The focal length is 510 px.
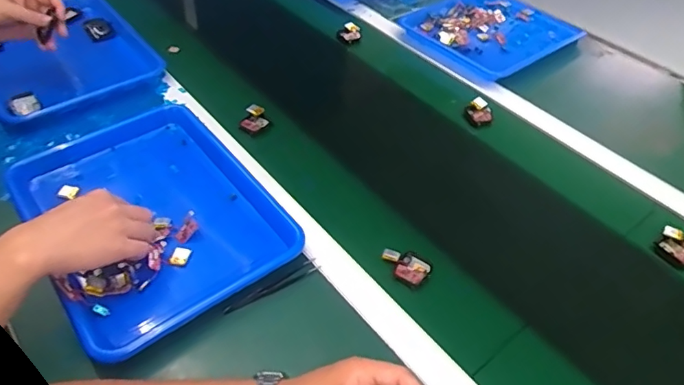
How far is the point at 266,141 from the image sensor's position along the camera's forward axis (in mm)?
739

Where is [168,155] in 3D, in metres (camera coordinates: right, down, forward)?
(-0.233, -0.050, 0.682)

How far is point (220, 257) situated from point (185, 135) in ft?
0.72

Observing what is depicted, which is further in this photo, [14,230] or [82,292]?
[82,292]

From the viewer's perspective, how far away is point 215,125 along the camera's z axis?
0.84m

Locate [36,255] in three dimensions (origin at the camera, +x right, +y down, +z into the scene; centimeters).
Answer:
(-26.7, 5.5, 44.2)

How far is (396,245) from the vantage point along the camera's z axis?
0.61m

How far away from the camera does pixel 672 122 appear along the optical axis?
0.86 m

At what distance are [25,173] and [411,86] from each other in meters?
0.60

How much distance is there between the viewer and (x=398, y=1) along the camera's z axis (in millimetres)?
1030

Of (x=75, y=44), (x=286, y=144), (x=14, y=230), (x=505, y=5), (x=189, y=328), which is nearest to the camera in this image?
(x=14, y=230)

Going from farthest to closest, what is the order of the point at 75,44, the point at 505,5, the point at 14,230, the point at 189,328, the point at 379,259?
the point at 505,5
the point at 75,44
the point at 379,259
the point at 189,328
the point at 14,230

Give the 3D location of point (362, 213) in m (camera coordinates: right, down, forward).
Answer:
(0.027, 0.027, 0.651)

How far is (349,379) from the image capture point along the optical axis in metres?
0.43

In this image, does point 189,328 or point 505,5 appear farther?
point 505,5

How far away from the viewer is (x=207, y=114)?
84.2 centimetres

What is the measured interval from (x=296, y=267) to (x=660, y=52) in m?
0.41

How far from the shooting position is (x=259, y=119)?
2.480 ft

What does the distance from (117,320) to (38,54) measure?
21.90 inches

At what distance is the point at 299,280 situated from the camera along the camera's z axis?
577 mm

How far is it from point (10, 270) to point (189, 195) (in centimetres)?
23.2

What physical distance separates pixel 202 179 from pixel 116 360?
251 mm

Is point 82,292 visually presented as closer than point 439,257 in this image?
Yes
